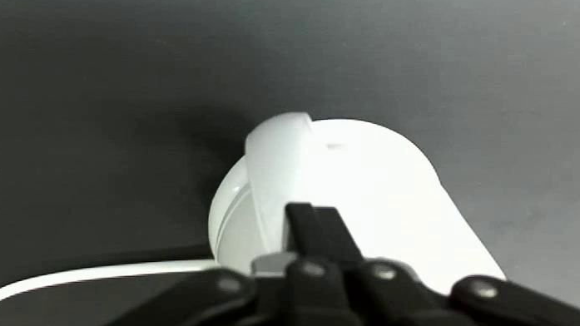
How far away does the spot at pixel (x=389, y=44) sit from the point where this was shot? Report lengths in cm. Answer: About 32.6 cm
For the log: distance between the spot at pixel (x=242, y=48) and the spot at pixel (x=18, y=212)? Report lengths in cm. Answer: About 16.0 cm
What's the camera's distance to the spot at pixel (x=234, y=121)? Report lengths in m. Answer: About 0.332 m
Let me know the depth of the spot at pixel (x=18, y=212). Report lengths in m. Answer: About 0.336 m
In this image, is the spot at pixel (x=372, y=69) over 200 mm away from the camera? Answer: Yes
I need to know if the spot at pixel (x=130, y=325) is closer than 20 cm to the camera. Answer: Yes
